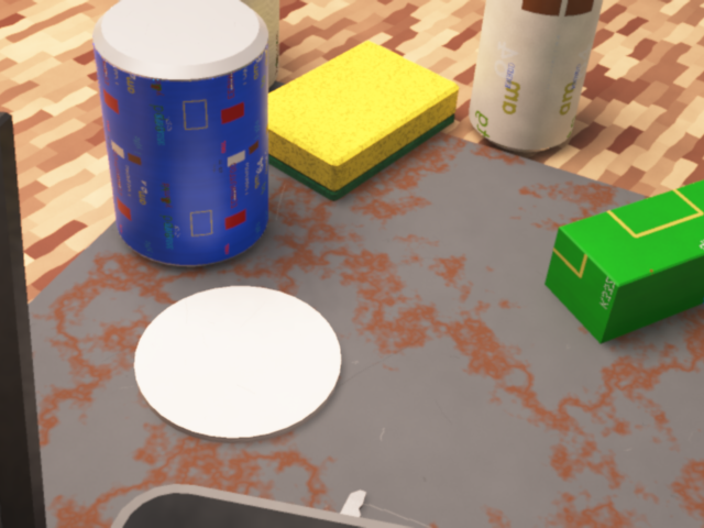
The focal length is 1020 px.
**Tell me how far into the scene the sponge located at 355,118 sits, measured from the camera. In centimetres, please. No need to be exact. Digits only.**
54

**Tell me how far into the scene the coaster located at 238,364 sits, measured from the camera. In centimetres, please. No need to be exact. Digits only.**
44

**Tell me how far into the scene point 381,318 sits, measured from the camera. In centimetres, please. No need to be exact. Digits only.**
47

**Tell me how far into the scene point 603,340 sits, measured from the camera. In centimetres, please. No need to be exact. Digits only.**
46

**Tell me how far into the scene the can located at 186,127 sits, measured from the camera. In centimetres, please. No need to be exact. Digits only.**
43

